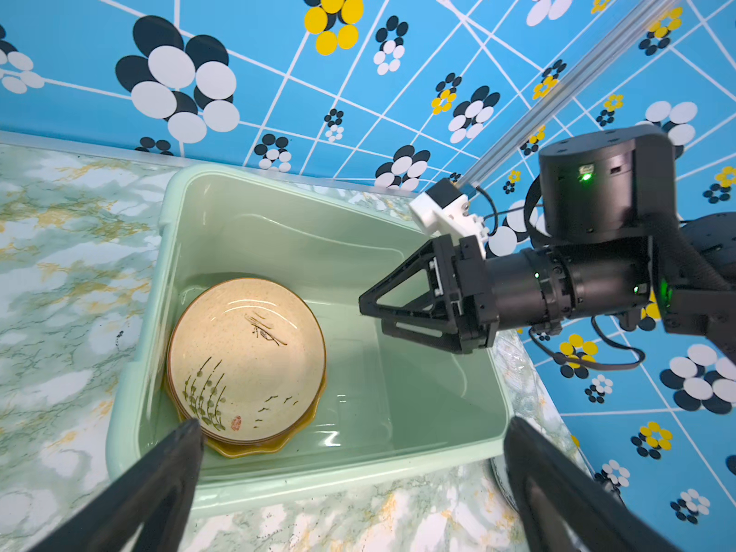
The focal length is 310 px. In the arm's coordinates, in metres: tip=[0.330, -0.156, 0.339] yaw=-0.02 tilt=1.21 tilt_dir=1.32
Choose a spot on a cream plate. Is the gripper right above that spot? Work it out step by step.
Cream plate: at (248, 355)
Where the gripper would land: (234, 478)
Error right in the picture ≈ 0.028 m
Error up in the picture ≈ 0.133 m
Picture right, in the arm's axes = (cos(yaw), sin(yaw)) = (cos(-0.02), sin(-0.02)) = (1.000, -0.020)
Picture up, in the arm's axes = (-sin(yaw), cos(yaw)) = (0.020, 1.000)
Move = error right × picture right + error up × picture up = 0.028 × (1.000, -0.020) + 0.133 × (0.020, 1.000) = (0.031, 0.132) m
Goal = tip + move = (0.330, -0.156) + (0.031, 0.132) = (0.361, -0.024) m
Distance to move = √(0.031² + 0.132²) = 0.136 m
Lined up (within 0.02 m)? 0.136 ≥ 0.02, so no
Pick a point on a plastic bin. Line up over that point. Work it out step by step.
Plastic bin: at (414, 411)
Where the gripper would land: (234, 478)
Error right in the picture ≈ 0.267 m
Error up in the picture ≈ 0.097 m
Picture right, in the arm's axes = (cos(yaw), sin(yaw)) = (cos(-0.02), sin(-0.02)) = (1.000, -0.020)
Picture up, in the arm's axes = (-sin(yaw), cos(yaw)) = (0.020, 1.000)
Move = error right × picture right + error up × picture up = 0.267 × (1.000, -0.020) + 0.097 × (0.020, 1.000) = (0.269, 0.092) m
Goal = tip + move = (0.330, -0.156) + (0.269, 0.092) = (0.599, -0.064) m
Distance to move = √(0.269² + 0.092²) = 0.284 m
Already lined up (within 0.02 m)? 0.284 ≥ 0.02, so no
